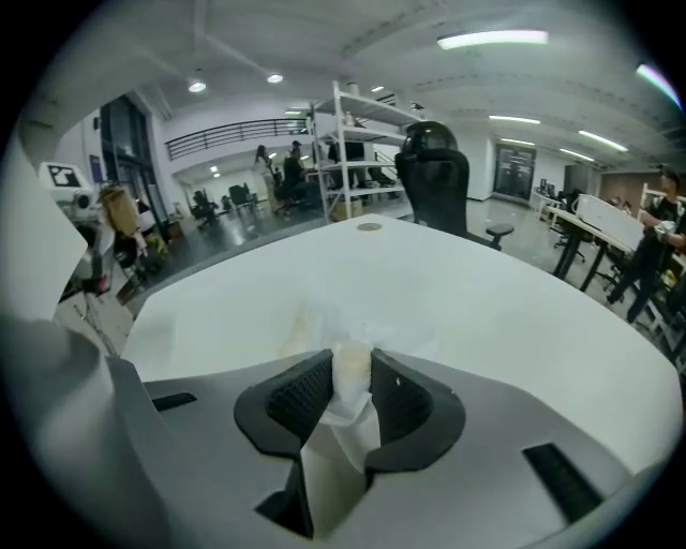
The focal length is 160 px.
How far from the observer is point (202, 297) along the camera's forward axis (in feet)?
0.632

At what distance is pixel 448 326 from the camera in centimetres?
12.4

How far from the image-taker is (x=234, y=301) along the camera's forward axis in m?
0.181

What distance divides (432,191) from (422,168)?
0.372 feet

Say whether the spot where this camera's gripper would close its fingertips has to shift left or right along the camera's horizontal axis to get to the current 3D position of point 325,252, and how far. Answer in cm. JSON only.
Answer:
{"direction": "left", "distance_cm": 3.4}

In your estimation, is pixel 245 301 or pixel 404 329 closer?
pixel 404 329

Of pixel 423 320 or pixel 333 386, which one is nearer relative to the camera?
pixel 333 386

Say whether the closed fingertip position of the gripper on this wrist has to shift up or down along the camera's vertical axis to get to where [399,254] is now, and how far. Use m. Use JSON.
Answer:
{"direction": "up", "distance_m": 0.080}

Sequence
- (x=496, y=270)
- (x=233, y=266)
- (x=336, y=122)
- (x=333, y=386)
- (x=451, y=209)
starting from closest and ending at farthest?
(x=333, y=386), (x=496, y=270), (x=233, y=266), (x=451, y=209), (x=336, y=122)

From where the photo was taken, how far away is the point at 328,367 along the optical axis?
3.85 inches

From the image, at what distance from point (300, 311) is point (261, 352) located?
55mm

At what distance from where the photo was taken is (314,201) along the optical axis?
3.145m

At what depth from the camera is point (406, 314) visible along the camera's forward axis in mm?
142

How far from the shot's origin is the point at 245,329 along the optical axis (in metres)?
0.143

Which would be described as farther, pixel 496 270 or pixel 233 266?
pixel 233 266

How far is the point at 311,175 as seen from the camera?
9.739 ft

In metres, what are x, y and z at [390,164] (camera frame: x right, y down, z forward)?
(0.605, -1.605, 2.105)

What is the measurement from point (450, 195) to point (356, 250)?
61.1cm

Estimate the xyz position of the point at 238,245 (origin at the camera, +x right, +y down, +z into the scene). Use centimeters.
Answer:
(-160.6, -39.9, 204.9)

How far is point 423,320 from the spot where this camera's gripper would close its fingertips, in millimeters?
79

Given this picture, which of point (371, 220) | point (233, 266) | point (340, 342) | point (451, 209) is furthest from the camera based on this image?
point (451, 209)

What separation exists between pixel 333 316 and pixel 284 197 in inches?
142.69

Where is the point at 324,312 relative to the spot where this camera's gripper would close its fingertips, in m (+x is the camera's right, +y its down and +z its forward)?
(-0.018, -0.014, 0.048)

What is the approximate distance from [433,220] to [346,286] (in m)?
0.782

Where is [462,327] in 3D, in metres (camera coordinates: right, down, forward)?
(0.098, 0.048, 0.120)

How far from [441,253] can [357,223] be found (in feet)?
0.710

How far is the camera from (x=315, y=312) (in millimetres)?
156
